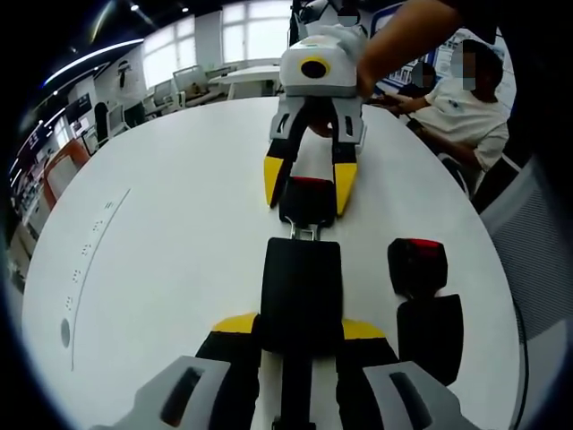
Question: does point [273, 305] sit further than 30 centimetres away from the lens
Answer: No.

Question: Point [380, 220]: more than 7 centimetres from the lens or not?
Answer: Yes.

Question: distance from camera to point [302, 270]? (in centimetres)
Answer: ~12.1 centimetres.

